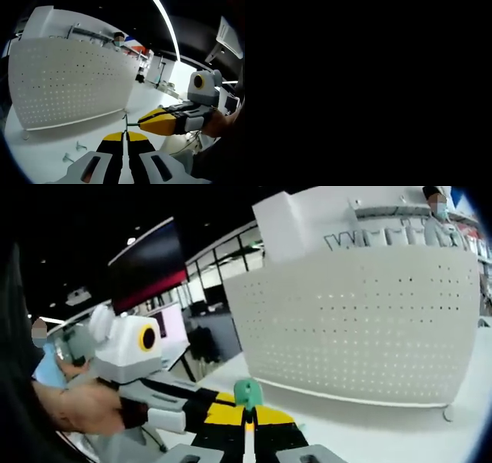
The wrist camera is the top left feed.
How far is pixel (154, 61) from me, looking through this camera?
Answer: 4.77 m
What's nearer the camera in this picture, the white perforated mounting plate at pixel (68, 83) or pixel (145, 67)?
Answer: The white perforated mounting plate at pixel (68, 83)
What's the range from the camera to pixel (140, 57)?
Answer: 4.01 m
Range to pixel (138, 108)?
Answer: 0.70 m
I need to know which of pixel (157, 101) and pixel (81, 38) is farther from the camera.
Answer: Pixel (81, 38)
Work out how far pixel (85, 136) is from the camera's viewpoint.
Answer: 0.30 m
